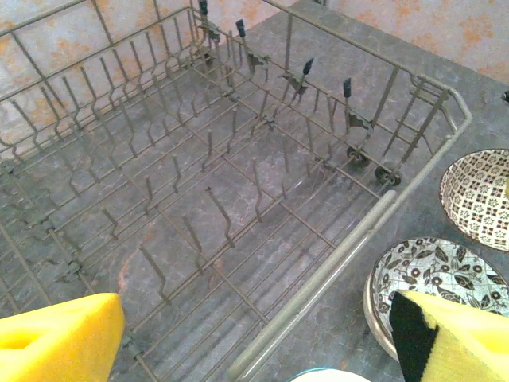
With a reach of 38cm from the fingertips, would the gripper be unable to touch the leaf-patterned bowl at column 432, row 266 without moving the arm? No.
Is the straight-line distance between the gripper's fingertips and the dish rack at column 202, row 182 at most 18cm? No.
